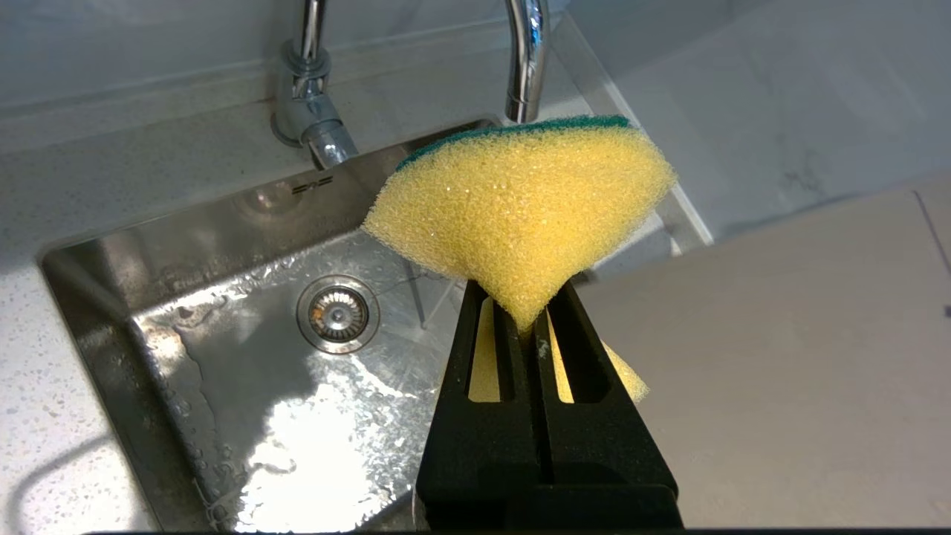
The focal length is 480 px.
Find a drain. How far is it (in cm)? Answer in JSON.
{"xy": [338, 309], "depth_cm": 66.1}
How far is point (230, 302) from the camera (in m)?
0.614
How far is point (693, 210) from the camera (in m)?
0.598
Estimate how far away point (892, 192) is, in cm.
43.8
